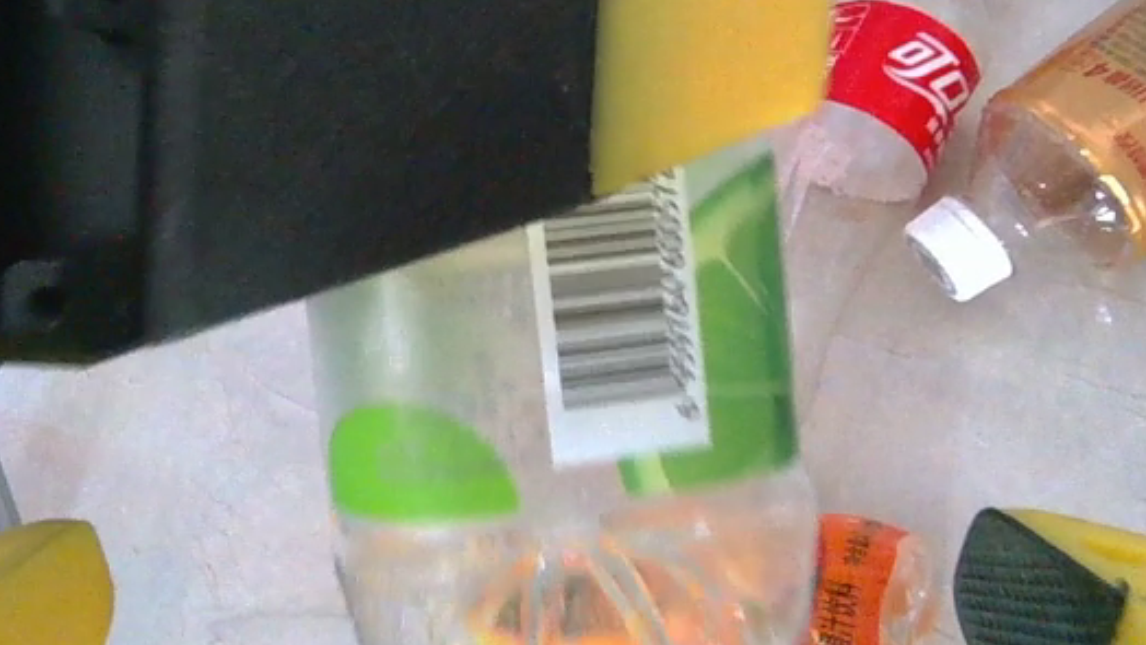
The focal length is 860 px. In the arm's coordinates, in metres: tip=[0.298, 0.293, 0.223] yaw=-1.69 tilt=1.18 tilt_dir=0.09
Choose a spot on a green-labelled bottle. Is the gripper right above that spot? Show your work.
Green-labelled bottle: pixel (576, 431)
Spot straight below the gripper: (532, 560)
Gap right in the image ≈ 0.011 m
Gap up in the image ≈ 0.008 m
Image right, in the arm's axes = (cos(yaw), sin(yaw)) = (cos(-1.69), sin(-1.69)) = (-0.119, -0.993)
Image up, in the arm's axes = (-sin(yaw), cos(yaw)) = (0.993, -0.119)
Move = gap right × image right + gap up × image up = 0.011 × (-0.119, -0.993) + 0.008 × (0.993, -0.119) = (0.007, -0.012) m
Target = tip + move = (0.298, 0.293) + (0.007, -0.012) = (0.305, 0.281) m
Length of the move = √(0.007² + (-0.012)²) = 0.014 m
Lined up (within 0.02 m)? 0.014 < 0.02, so yes
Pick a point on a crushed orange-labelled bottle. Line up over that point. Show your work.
Crushed orange-labelled bottle: pixel (836, 628)
Spot straight below the gripper: (532, 560)
Gap right in the image ≈ 0.006 m
Gap up in the image ≈ 0.023 m (measured in the arm's xy plane; from this camera angle, the point appears below the landing spot)
Image right, in the arm's axes = (cos(yaw), sin(yaw)) = (cos(-1.69), sin(-1.69)) = (-0.119, -0.993)
Image up, in the arm's axes = (-sin(yaw), cos(yaw)) = (0.993, -0.119)
Move = gap right × image right + gap up × image up = 0.006 × (-0.119, -0.993) + 0.023 × (0.993, -0.119) = (0.022, -0.009) m
Target = tip + move = (0.298, 0.293) + (0.022, -0.009) = (0.320, 0.284) m
Length of the move = √(0.022² + (-0.009)²) = 0.024 m
Lined up to begin with (within 0.02 m)? 0.024 ≥ 0.02, so no
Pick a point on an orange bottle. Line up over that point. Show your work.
Orange bottle: pixel (1123, 125)
Spot straight below the gripper: (532, 560)
Gap right in the image ≈ 0.113 m
Gap up in the image ≈ 0.139 m
Image right, in the arm's axes = (cos(yaw), sin(yaw)) = (cos(-1.69), sin(-1.69)) = (-0.119, -0.993)
Image up, in the arm's axes = (-sin(yaw), cos(yaw)) = (0.993, -0.119)
Move = gap right × image right + gap up × image up = 0.113 × (-0.119, -0.993) + 0.139 × (0.993, -0.119) = (0.125, -0.129) m
Target = tip + move = (0.298, 0.293) + (0.125, -0.129) = (0.423, 0.164) m
Length of the move = √(0.125² + (-0.129)²) = 0.180 m
Lined up to begin with (within 0.02 m)? 0.180 ≥ 0.02, so no
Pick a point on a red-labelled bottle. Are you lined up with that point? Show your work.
Red-labelled bottle: pixel (893, 71)
Spot straight below the gripper: (532, 560)
Gap right in the image ≈ 0.065 m
Gap up in the image ≈ 0.192 m
Image right, in the arm's axes = (cos(yaw), sin(yaw)) = (cos(-1.69), sin(-1.69)) = (-0.119, -0.993)
Image up, in the arm's axes = (-sin(yaw), cos(yaw)) = (0.993, -0.119)
Move = gap right × image right + gap up × image up = 0.065 × (-0.119, -0.993) + 0.192 × (0.993, -0.119) = (0.183, -0.087) m
Target = tip + move = (0.298, 0.293) + (0.183, -0.087) = (0.481, 0.206) m
Length of the move = √(0.183² + (-0.087)²) = 0.203 m
Lined up (within 0.02 m)? 0.203 ≥ 0.02, so no
